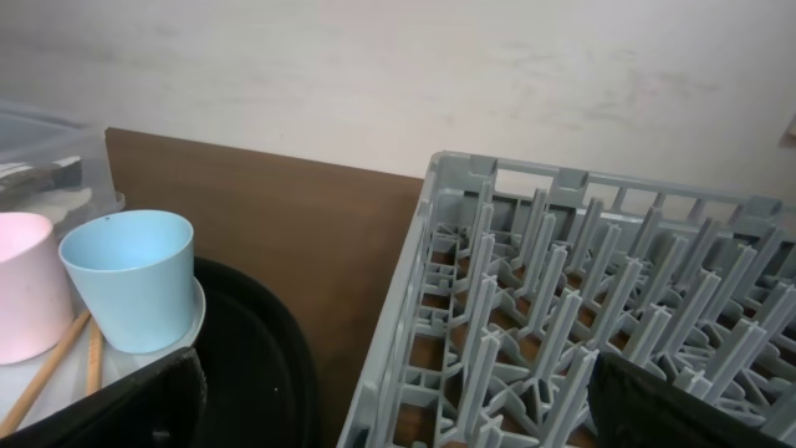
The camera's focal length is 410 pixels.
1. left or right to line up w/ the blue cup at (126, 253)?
left
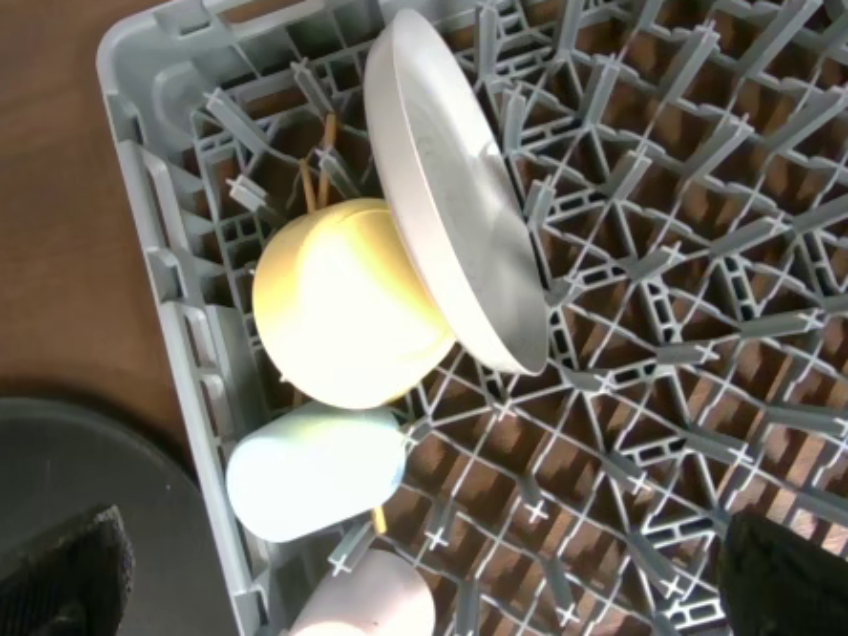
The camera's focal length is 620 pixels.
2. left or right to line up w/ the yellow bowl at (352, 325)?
left
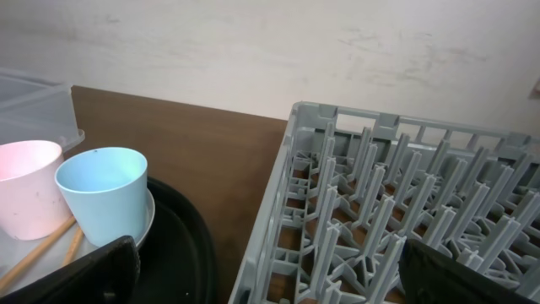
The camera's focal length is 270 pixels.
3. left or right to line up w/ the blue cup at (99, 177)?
left
